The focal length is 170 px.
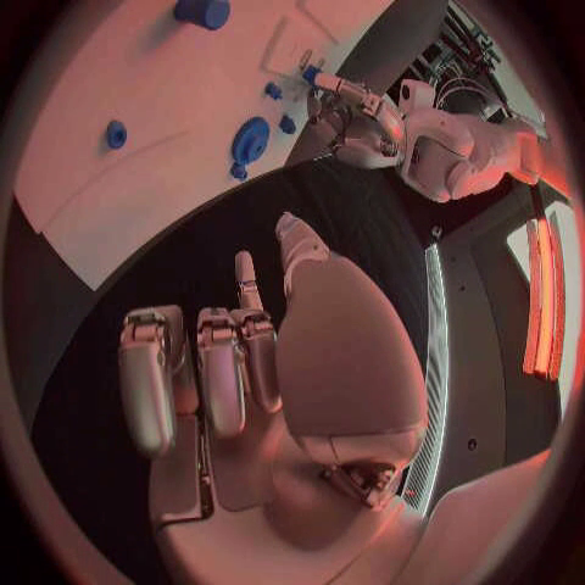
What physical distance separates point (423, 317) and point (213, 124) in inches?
64.19

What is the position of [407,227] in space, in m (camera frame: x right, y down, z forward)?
(1.290, -0.556, 1.439)

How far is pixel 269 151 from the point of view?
0.826 ft

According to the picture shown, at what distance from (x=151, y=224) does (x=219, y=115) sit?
0.13 m

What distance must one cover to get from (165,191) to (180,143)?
0.05 meters

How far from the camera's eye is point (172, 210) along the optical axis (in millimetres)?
167

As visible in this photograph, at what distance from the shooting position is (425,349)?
103.8cm

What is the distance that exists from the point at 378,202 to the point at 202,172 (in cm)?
150.9

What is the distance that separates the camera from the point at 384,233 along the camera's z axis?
1146mm

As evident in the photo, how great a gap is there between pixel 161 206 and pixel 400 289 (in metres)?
1.33

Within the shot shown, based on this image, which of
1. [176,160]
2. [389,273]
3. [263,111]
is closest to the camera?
[176,160]

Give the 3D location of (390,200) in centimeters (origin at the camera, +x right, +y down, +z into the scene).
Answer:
(107.2, -76.4, 141.8)

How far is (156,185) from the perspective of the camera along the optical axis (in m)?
0.12

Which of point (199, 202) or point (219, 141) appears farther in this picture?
point (199, 202)

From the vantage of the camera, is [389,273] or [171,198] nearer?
[171,198]

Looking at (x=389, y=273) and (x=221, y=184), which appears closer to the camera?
(x=221, y=184)

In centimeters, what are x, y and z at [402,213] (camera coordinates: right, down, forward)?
(127.6, -69.3, 148.3)

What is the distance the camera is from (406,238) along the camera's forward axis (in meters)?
1.34

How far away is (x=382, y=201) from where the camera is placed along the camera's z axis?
1.30 meters

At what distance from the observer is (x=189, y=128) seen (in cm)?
10.7

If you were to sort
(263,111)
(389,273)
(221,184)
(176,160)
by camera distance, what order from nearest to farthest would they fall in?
(176,160) → (263,111) → (221,184) → (389,273)

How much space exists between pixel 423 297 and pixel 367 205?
0.86 meters

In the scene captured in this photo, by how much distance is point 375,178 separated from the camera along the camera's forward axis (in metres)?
1.42
